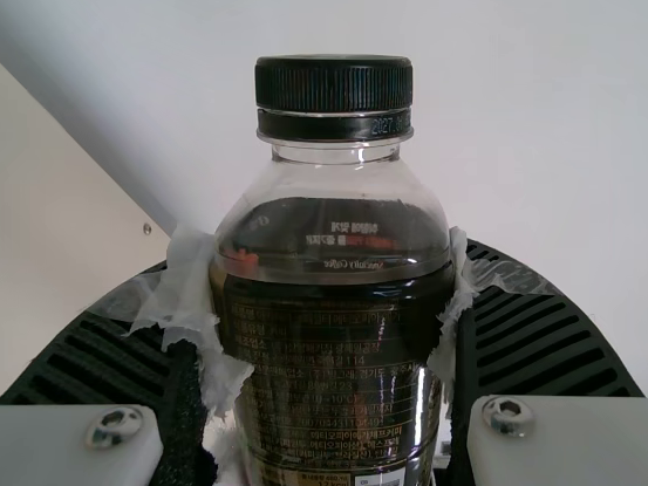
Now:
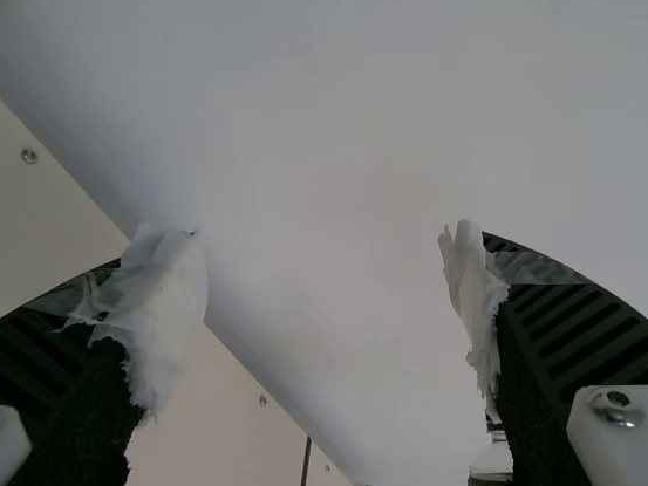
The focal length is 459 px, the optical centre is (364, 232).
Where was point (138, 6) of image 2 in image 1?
out of view
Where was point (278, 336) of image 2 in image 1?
[156, 151]
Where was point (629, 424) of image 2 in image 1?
on the gripper
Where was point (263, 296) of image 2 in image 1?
[132, 98]
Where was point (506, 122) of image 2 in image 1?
out of view
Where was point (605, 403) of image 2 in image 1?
on the gripper
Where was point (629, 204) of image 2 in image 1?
[564, 18]
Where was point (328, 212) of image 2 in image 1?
out of view
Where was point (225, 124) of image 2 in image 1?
out of view
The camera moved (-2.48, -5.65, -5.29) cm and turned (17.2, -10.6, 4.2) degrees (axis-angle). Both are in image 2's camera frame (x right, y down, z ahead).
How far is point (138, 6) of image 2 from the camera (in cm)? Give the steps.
Match in image 1: out of view, so can't triangulate
Depth by eye ~ 36.7 cm
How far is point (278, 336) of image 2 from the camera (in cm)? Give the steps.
Match in image 1: (156, 151)
Lens distortion: small
Without the rotation = (156, 151) rotated by (-17.2, 10.6, -4.2) degrees = (252, 302)
Shift in y = 302 - 336 = -34 px
Pixels from centre = 302 - 232 = 70 px
Depth = (focal length * move down - pixels from centre * move ahead) / shift = (459 * (-5.65) - 70 * (-5.29)) / (-34) = (-2593.35 - (-370.3)) / (-34) = -2223.05 / (-34) = 65.4 cm
